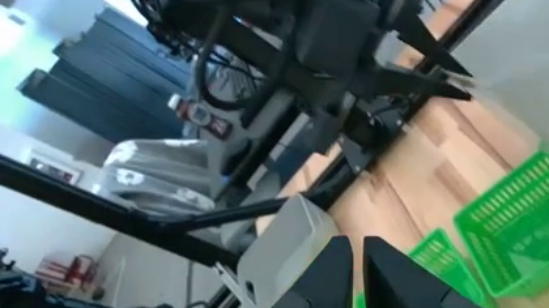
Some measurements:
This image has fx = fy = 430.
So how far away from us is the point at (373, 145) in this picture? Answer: 73.2 cm
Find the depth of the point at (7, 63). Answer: 474.7 cm
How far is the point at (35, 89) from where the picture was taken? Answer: 462.4 cm
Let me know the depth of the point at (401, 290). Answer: 7.3 cm
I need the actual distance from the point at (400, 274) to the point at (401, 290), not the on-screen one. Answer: 0.6 cm
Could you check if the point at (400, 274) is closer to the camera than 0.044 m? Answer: No
